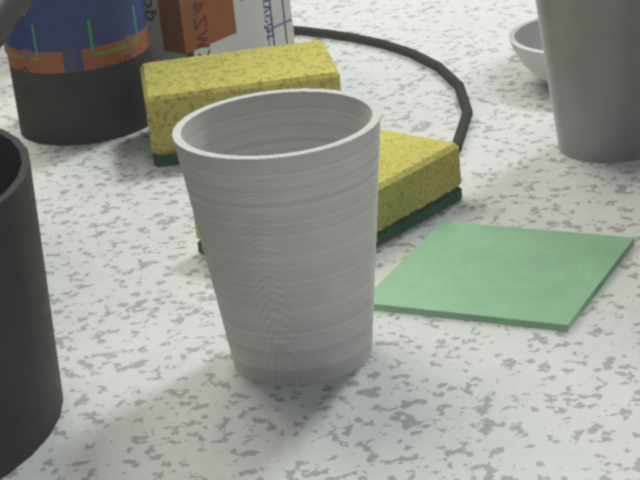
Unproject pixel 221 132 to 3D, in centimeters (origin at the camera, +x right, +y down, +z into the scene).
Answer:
(-3.7, -4.1, 69.6)

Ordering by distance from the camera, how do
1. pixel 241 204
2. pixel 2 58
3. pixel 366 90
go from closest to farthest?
pixel 241 204 < pixel 366 90 < pixel 2 58

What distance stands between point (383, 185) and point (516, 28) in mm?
232

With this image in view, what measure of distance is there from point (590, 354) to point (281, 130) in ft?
0.476

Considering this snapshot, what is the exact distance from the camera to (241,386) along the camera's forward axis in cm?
68.5

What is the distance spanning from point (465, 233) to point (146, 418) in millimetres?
189

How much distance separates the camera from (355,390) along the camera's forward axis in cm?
67.2

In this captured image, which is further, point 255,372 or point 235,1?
point 235,1

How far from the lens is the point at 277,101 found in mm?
702

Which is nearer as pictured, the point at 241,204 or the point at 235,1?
the point at 241,204

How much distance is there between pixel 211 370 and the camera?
27.54 inches

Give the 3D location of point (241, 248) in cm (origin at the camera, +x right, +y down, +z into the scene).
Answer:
(-2.8, 0.3, 65.5)

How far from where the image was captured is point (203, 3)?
3.283 ft

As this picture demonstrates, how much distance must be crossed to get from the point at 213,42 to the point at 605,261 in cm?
33.7

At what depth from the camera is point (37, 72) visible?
0.952 m

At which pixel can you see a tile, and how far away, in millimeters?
(502, 275), 747 millimeters

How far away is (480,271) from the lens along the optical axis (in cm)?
75.3

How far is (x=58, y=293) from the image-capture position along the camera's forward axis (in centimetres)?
78.3
